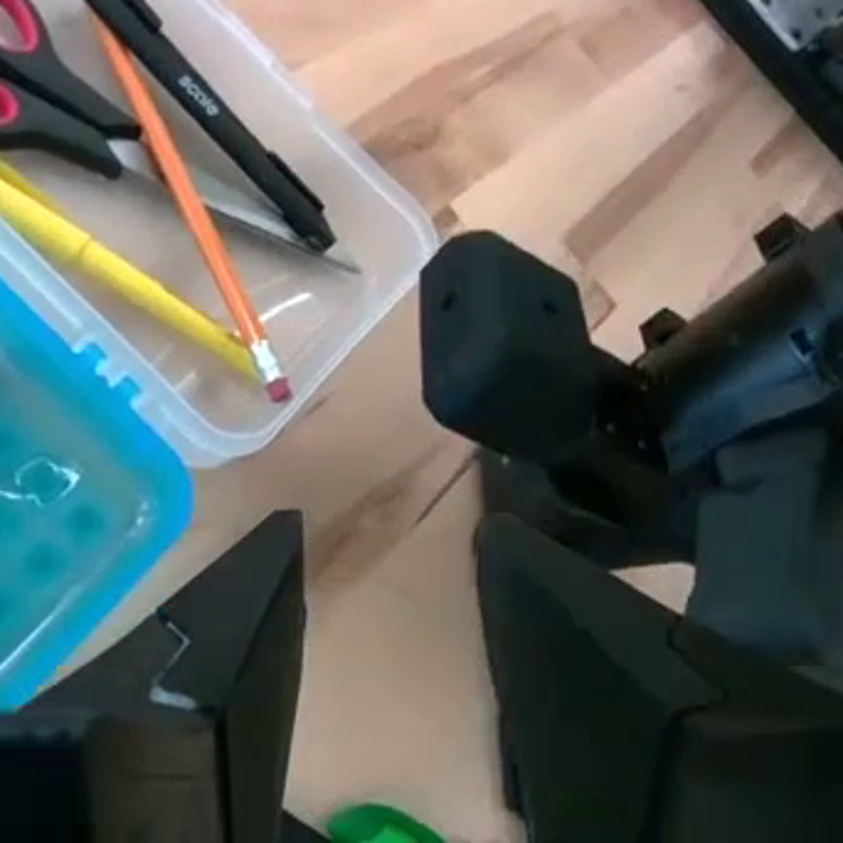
The jaws are nearer to one of the black pen and the yellow pencil at (x=70, y=240), namely the yellow pencil.
In image space, the end effector points at the orange pencil at (x=178, y=181) after moving up.
Compared with the fingertips, the orange pencil at (x=178, y=181) sits off to the side by 6 cm left.
The forward offset of the orange pencil at (x=178, y=181) from the gripper's fingertips along the tool axis is 21 cm.
